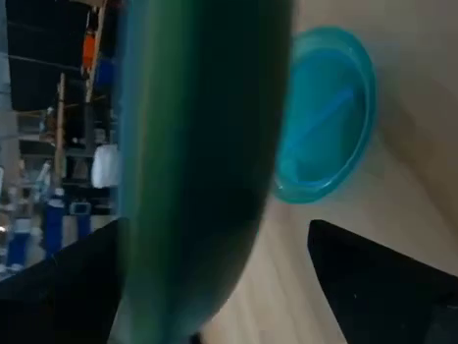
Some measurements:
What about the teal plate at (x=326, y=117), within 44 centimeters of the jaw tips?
Yes.

